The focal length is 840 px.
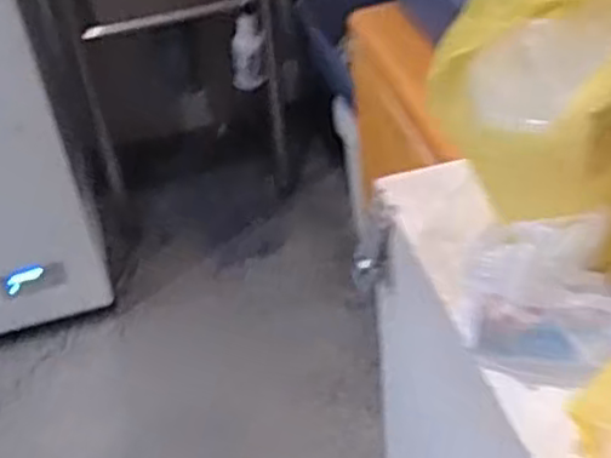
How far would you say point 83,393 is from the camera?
5.642ft

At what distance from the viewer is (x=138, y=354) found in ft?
5.784

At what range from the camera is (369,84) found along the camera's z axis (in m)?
1.393

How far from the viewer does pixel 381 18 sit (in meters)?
1.323

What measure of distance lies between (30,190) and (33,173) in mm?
40

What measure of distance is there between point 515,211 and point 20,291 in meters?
1.349

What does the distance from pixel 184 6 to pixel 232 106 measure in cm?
47.8

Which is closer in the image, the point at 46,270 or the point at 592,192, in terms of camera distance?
the point at 592,192

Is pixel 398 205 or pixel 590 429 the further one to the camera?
pixel 398 205

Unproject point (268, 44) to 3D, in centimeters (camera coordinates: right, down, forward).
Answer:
(-8.2, -40.6, 187.3)

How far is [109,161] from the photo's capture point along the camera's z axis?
1.992 metres

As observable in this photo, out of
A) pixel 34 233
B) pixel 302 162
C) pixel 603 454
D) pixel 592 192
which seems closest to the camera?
pixel 603 454

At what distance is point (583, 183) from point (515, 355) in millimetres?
148

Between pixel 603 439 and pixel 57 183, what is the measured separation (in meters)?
1.349

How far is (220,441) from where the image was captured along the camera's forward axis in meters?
1.563

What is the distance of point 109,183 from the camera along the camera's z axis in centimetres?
200.2

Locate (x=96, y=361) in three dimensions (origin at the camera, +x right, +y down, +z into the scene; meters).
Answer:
(-0.449, 0.284, 1.787)

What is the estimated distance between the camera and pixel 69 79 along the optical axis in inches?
74.01

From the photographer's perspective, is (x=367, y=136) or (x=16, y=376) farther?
(x=16, y=376)

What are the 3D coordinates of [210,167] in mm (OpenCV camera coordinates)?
(-256, -164, 2267)

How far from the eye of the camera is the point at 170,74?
2075mm

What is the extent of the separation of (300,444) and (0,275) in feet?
2.507

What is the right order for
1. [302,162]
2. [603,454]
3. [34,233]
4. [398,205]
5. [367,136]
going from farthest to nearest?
1. [302,162]
2. [34,233]
3. [367,136]
4. [398,205]
5. [603,454]
